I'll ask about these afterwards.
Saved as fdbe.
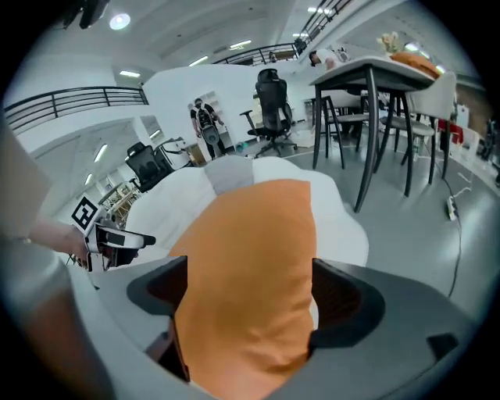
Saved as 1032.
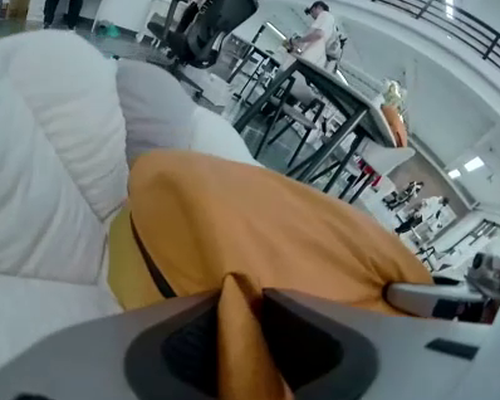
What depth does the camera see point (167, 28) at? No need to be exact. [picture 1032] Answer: 1.0m.
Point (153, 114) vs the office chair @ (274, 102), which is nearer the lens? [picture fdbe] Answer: The office chair @ (274, 102).
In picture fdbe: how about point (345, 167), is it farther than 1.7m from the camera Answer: No.
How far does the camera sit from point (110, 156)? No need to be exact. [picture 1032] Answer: 0.3m.
